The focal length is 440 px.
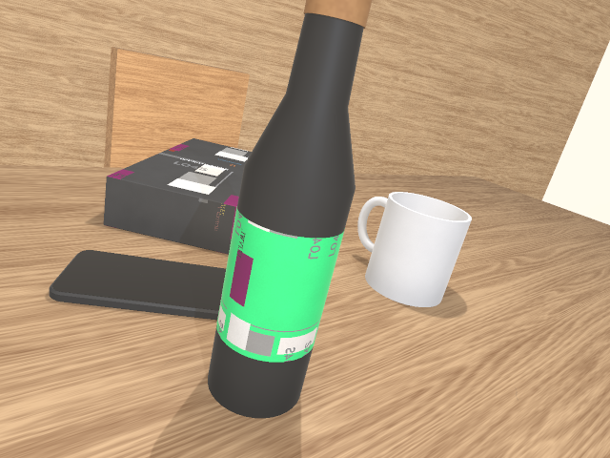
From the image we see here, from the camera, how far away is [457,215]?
17.77 inches

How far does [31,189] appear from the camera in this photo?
19.29 inches

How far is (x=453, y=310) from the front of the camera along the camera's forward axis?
438 millimetres

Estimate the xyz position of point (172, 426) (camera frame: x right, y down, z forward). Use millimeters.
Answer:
(-71, 105, 235)

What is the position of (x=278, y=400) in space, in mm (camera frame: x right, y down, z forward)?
(-15, 98, 253)

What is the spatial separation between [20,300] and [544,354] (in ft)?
1.404

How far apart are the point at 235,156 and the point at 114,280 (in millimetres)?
316

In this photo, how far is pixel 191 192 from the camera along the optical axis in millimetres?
435

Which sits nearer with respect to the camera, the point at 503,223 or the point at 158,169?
the point at 158,169

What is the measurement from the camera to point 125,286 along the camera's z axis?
0.335 m

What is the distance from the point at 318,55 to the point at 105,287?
0.773ft

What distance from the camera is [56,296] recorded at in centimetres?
31.1

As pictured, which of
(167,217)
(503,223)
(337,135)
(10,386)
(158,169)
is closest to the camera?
(337,135)

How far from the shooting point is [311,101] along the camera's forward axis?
0.674 ft

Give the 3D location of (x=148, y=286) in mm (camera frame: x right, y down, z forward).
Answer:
(-122, 45, 342)

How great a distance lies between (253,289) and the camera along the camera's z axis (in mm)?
227

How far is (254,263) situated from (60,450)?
126 millimetres

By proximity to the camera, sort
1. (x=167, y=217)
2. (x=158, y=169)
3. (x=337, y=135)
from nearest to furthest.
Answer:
(x=337, y=135) < (x=167, y=217) < (x=158, y=169)

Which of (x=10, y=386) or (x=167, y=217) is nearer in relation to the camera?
(x=10, y=386)

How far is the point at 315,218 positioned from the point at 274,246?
0.025 metres

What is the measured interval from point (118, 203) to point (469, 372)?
0.354m

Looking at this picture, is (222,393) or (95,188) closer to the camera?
(222,393)

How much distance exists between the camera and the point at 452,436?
0.274m
